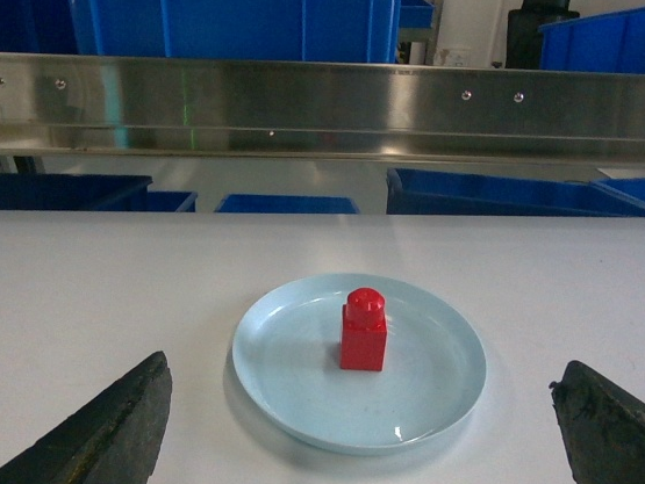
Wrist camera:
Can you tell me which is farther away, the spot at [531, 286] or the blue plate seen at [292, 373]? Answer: The spot at [531, 286]
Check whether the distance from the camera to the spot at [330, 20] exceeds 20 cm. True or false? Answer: True
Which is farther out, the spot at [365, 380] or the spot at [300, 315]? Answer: The spot at [300, 315]
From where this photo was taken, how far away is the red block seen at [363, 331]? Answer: 31.7 cm
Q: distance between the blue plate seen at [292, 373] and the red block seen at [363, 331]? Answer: 6.2 cm
